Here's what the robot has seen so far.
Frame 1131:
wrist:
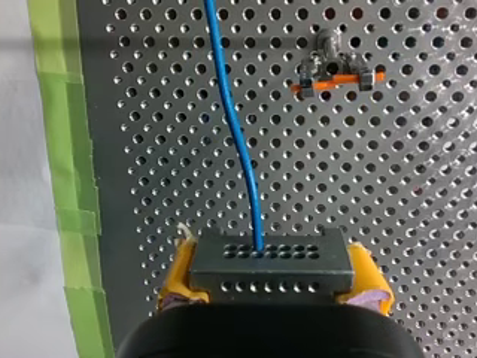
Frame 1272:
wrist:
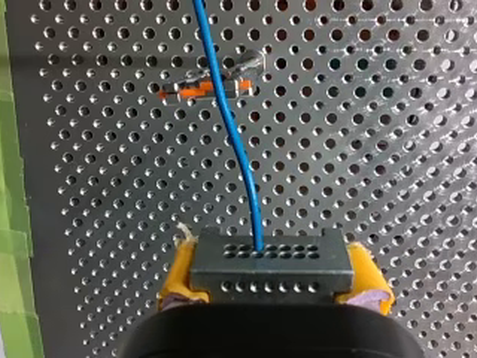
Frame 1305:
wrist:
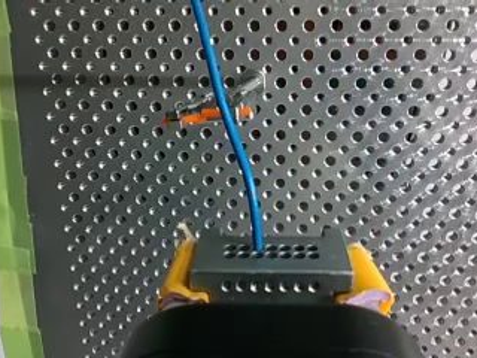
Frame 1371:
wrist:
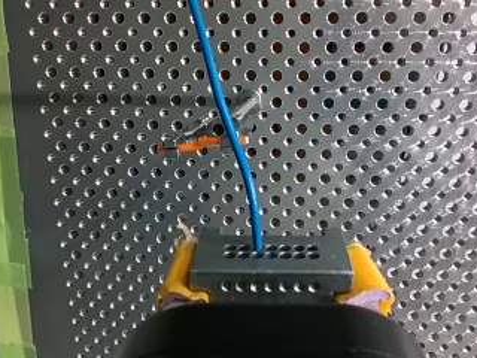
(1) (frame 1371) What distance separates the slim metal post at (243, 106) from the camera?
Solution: 30.7 centimetres
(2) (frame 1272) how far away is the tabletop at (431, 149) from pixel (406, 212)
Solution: 5.4 centimetres
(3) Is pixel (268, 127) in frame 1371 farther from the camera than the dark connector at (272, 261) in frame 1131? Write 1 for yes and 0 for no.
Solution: 1
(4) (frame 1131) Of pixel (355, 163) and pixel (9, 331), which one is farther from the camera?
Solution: pixel (9, 331)
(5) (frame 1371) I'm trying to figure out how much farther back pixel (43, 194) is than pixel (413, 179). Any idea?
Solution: 5.8 centimetres
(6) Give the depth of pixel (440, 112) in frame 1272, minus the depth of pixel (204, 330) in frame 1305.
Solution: 24.4 centimetres
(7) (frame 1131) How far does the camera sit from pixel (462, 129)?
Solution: 34.6 centimetres
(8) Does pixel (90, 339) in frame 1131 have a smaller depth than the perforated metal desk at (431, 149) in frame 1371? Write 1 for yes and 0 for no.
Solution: 0
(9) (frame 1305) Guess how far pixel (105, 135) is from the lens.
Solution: 38.0 centimetres
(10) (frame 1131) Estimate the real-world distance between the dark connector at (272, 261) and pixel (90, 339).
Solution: 44.2 centimetres
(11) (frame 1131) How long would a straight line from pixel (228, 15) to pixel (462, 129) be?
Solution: 20.2 centimetres
